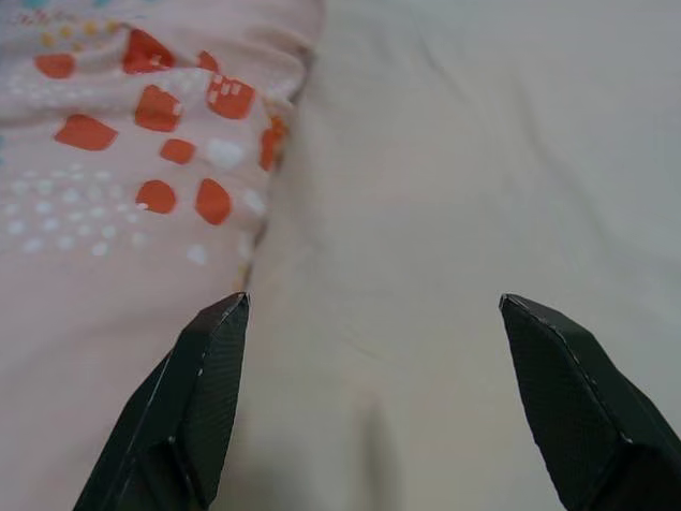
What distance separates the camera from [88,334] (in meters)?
0.19

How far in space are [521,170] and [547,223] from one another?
0.06 metres

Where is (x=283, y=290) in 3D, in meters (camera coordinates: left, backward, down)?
(0.036, -0.274, 0.022)

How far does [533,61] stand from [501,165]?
0.589 feet

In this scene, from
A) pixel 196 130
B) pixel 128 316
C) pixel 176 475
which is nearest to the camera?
pixel 176 475

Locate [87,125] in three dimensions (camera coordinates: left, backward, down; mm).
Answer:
(144, -246, -74)

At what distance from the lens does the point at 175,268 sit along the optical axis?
0.23m

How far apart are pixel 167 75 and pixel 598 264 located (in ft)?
0.95

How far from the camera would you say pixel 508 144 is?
344mm

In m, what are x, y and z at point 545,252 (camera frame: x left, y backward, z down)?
(-0.126, -0.266, -0.002)

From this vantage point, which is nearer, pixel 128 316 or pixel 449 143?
pixel 128 316

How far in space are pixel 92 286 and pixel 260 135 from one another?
6.30 inches

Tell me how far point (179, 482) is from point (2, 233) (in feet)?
0.61

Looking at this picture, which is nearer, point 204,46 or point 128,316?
point 128,316

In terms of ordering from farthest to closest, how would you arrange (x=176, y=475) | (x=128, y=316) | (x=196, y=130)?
(x=196, y=130)
(x=128, y=316)
(x=176, y=475)

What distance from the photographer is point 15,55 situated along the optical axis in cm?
25.9

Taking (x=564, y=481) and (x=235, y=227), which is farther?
(x=235, y=227)

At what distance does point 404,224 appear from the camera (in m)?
0.30

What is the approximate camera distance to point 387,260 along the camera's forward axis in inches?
11.02

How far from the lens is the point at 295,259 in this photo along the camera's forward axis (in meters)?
0.29

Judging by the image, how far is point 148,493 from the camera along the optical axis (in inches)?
2.59

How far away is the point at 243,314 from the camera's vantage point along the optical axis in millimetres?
109

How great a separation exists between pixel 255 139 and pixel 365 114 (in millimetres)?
138
